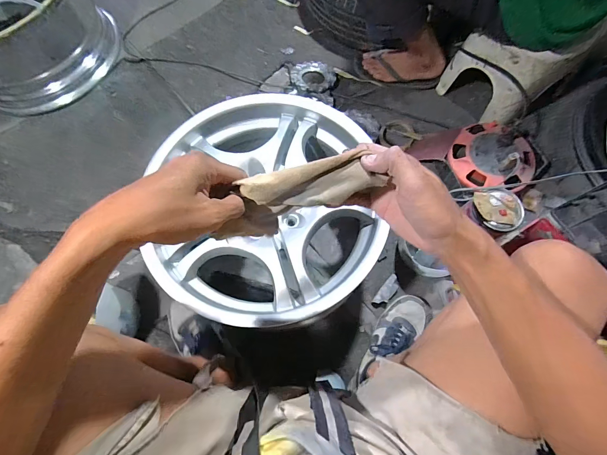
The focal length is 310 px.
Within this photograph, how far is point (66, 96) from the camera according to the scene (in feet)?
3.36

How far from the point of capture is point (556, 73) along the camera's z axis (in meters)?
0.72

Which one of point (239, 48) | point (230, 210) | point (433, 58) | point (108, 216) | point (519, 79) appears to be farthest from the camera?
point (239, 48)

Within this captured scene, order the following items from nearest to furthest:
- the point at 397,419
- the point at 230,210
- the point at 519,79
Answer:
the point at 230,210 < the point at 397,419 < the point at 519,79

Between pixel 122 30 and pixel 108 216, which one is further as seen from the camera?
pixel 122 30

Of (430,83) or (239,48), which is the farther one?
(239,48)

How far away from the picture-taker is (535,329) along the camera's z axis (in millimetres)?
260

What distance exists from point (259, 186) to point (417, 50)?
805 millimetres

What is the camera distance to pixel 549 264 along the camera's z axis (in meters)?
0.33

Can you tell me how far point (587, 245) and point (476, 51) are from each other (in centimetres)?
50.9

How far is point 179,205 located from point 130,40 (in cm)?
112.5

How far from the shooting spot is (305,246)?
1.814 feet

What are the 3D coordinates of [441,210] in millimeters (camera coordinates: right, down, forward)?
(119, -15, 267)

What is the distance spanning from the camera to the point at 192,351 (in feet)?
2.07

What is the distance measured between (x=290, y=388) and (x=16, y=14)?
123.2 cm

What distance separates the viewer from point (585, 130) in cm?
83.6

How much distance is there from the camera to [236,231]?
13.44 inches

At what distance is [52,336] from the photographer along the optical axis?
211 millimetres

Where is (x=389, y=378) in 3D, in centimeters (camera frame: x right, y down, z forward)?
(11.7, 20.5, 42.2)

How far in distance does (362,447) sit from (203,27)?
1243 millimetres

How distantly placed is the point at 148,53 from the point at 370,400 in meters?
1.18

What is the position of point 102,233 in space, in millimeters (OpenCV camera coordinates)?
(-134, 4, 205)

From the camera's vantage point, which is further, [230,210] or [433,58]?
[433,58]
